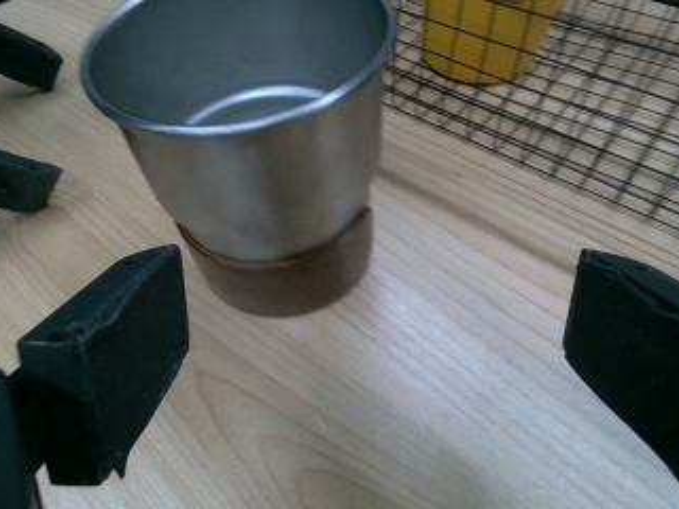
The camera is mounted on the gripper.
Q1. Guess how far the surface at column 514, row 469 is from the lens. I need it in cm.
A1. 12.9

Q2. Range to the surface at column 614, row 389 in cm?
A2. 7.8

Q3. I need to know: is the surface at column 355, row 342 nearer the camera than the surface at column 18, row 181 is?
A3. yes

Q4. Looking at this photo, is the surface at column 627, row 153 or the surface at column 554, row 295 farther from where the picture was taken?
A4. surface at column 627, row 153

Q5. Distance of the surface at column 219, row 102 from the lens in cm?
A5. 15.5

Q6. What's the as-the-crow-flies distance from the surface at column 514, row 469 to the surface at column 219, row 102 in cm?
A6. 14.6

